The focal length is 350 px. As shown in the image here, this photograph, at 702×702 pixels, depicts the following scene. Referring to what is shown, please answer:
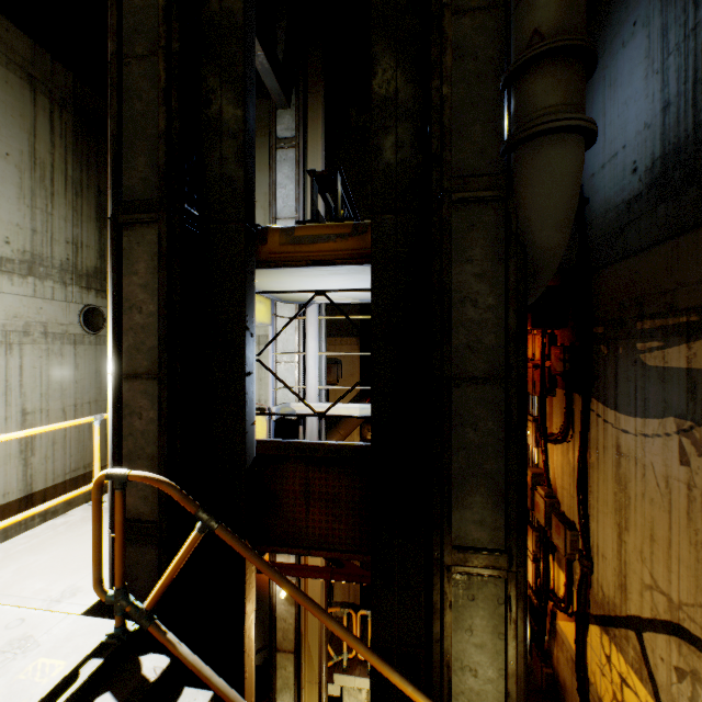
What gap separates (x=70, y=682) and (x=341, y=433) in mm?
6921

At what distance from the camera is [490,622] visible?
2832 mm

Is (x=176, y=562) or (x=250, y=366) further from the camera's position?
(x=250, y=366)

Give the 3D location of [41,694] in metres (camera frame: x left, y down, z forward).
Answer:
(2.10, 2.33, 2.38)

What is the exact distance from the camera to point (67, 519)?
485 cm

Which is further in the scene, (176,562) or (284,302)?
(284,302)

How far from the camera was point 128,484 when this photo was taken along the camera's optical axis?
11.0ft

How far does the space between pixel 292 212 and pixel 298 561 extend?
719 cm

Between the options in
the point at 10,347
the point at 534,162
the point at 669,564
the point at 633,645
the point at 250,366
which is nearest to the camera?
the point at 534,162

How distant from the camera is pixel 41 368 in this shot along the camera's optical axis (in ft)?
27.6

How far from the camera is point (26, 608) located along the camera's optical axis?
126 inches

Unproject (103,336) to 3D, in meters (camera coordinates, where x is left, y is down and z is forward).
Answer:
(7.15, -0.43, 10.15)

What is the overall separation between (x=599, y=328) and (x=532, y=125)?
163 inches

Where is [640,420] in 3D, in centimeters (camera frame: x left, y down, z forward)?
(-372, 90, 452)

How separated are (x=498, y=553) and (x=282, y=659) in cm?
713

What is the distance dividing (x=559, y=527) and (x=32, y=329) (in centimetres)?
1201

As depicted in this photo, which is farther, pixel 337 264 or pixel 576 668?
pixel 576 668

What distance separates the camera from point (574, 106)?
8.07 ft

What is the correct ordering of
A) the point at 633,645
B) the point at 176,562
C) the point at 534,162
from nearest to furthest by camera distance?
the point at 534,162 → the point at 176,562 → the point at 633,645

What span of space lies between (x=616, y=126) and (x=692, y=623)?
6.21m

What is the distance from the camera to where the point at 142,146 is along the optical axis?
3316 mm

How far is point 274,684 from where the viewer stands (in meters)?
7.28

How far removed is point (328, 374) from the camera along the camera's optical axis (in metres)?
9.60
